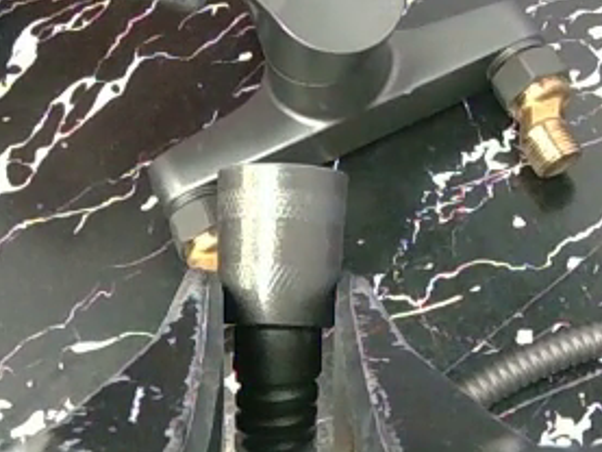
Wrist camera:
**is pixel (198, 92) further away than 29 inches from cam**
No.

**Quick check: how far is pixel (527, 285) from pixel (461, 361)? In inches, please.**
1.6 inches.

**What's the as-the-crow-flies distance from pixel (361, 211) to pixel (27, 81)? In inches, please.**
7.6 inches.

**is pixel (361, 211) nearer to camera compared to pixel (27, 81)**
Yes.

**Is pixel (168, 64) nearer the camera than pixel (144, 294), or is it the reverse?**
Pixel (144, 294).

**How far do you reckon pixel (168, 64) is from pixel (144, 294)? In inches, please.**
4.9 inches.

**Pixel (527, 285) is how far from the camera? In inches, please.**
12.9 inches.

